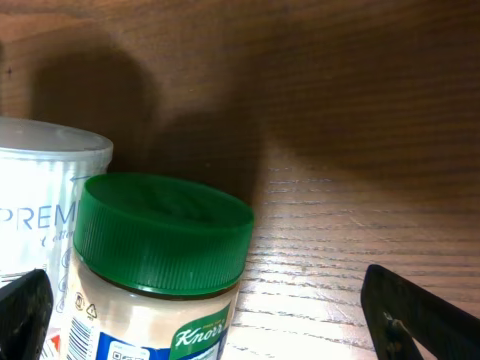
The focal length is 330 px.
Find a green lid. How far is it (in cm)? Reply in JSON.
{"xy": [162, 236], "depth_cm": 9.6}
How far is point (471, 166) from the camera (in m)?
0.12
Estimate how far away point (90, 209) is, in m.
0.10
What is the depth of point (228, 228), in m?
0.10
